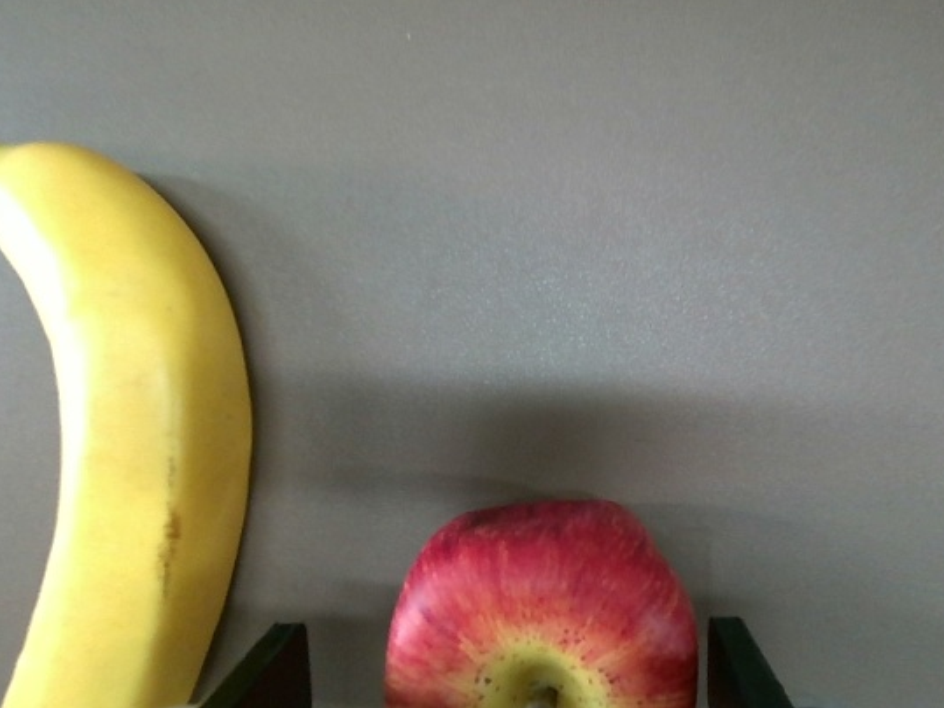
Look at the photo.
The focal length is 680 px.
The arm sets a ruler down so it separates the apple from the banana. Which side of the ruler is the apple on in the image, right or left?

Right

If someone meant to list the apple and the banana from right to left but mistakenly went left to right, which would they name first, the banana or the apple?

The banana

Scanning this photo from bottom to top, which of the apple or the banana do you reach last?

The banana

